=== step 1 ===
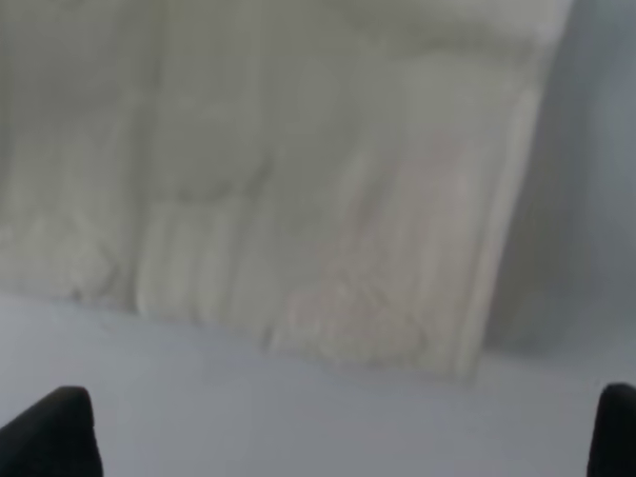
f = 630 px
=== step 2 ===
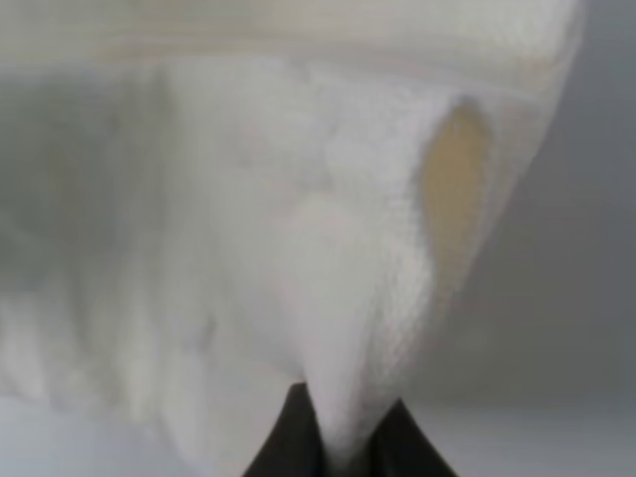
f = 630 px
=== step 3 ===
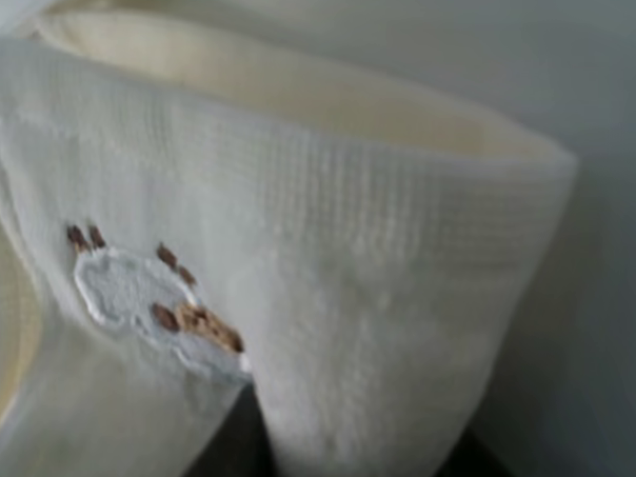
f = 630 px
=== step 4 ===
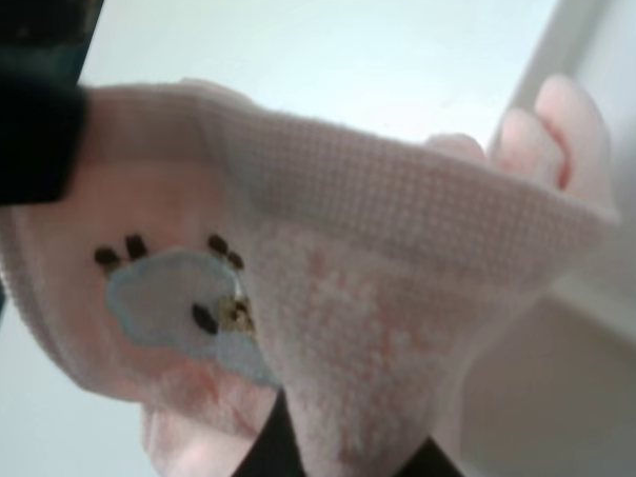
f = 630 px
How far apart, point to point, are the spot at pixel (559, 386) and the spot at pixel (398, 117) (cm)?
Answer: 12.5cm
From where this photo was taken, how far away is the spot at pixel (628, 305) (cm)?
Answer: 18.8cm
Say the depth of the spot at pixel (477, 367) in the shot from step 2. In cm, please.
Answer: 17.8cm
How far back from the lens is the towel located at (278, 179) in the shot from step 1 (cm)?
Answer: 18.7cm
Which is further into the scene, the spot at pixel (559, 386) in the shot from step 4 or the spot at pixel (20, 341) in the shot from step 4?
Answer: The spot at pixel (20, 341) in the shot from step 4
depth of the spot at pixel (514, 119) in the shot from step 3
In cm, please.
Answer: 9.9cm
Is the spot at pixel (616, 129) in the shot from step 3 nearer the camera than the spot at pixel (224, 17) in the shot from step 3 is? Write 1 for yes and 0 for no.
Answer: 1
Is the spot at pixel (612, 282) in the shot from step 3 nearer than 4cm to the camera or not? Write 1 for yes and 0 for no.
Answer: 0
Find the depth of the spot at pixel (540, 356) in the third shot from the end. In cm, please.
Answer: 17.3cm
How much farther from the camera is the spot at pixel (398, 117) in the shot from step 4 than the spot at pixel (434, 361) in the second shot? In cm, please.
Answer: 8.5cm
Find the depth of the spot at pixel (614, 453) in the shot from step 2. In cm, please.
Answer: 17.5cm
